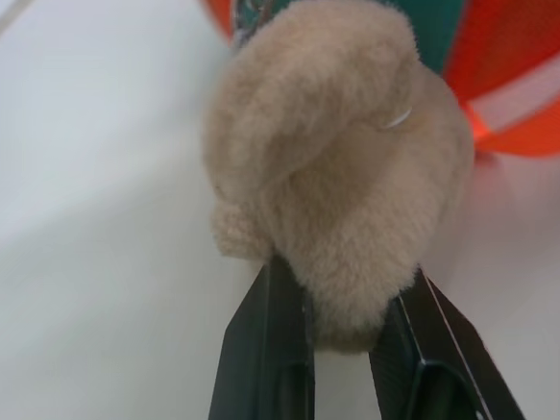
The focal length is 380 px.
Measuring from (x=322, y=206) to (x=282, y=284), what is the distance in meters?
0.015

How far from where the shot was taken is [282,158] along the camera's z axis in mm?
63

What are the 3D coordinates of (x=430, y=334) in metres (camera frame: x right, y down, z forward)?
(0.024, 0.020, 0.060)

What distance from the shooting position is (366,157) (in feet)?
0.227

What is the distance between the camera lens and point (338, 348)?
0.070 m

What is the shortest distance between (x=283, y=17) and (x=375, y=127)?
25 mm

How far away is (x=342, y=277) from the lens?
0.065 m

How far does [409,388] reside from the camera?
2.32 inches

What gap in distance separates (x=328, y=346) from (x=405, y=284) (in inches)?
0.75

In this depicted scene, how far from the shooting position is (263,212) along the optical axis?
0.071 m

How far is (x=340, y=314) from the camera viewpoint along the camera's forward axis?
0.066 meters

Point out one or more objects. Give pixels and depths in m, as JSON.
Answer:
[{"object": "tan plush toy", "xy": [337, 169], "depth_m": 0.068}]

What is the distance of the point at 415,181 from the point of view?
0.071 m

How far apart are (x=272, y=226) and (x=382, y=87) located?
0.031 meters

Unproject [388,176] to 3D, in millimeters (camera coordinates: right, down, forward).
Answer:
(20, -6, 69)
